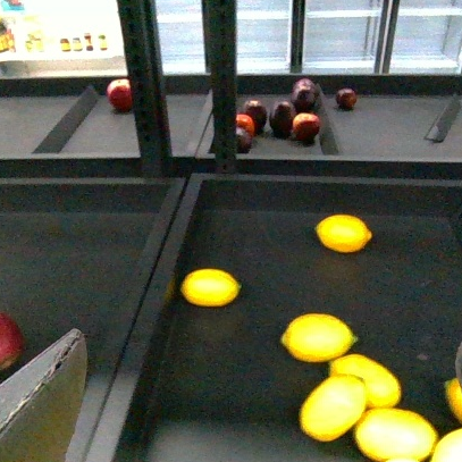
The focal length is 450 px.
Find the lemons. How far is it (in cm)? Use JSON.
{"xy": [318, 337], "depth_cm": 58.7}
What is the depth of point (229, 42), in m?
0.784
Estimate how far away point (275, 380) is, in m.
0.590
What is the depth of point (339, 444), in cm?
50.3
